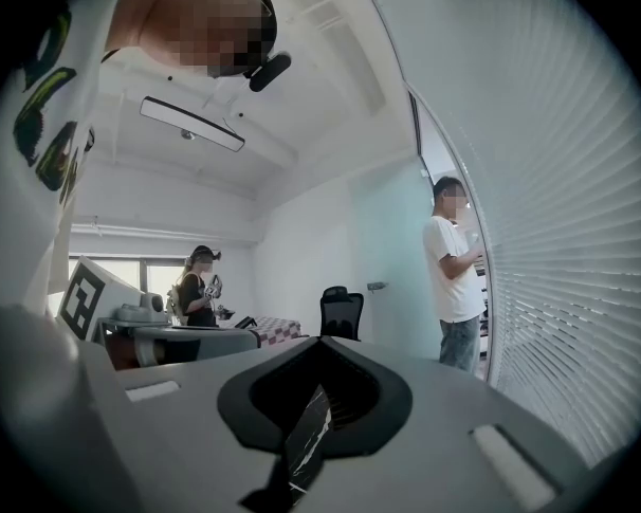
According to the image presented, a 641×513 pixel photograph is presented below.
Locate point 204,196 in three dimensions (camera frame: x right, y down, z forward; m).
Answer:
(-2.035, -1.061, 2.338)

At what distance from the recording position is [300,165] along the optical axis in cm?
255.3

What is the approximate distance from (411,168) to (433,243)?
128.4 cm

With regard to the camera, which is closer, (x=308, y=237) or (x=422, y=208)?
(x=422, y=208)

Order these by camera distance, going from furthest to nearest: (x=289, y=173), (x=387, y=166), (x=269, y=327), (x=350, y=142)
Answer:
(x=289, y=173) > (x=350, y=142) > (x=387, y=166) > (x=269, y=327)

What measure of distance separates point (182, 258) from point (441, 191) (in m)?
3.294

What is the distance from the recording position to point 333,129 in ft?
7.370

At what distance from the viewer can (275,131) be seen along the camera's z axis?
213.3 centimetres

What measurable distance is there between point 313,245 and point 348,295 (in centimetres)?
92.7

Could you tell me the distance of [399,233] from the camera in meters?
1.631

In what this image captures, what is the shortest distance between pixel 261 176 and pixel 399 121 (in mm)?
2594

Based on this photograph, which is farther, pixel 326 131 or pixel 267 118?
pixel 326 131

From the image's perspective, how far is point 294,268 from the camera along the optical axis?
7.880 feet

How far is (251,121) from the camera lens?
72.49 inches

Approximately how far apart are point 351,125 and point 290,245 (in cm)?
219.7

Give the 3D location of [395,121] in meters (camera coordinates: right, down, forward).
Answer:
(1.045, -1.923, 1.710)

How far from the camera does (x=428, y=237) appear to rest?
2.855 feet

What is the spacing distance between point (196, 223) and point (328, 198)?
2.137 meters

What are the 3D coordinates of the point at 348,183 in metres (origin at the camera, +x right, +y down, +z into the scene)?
(0.378, -0.992, 2.020)

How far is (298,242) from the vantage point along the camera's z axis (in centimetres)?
239.0

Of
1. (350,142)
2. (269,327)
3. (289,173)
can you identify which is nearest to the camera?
(269,327)

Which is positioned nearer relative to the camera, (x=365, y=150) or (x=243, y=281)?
(x=365, y=150)

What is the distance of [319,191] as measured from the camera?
2.264 metres
